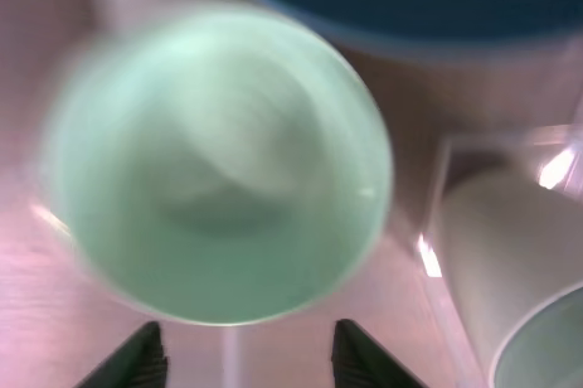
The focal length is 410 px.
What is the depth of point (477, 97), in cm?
17.7
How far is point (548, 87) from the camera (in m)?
0.17
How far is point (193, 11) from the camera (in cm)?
16.2
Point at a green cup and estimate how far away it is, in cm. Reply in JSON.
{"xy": [217, 153], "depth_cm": 19.1}
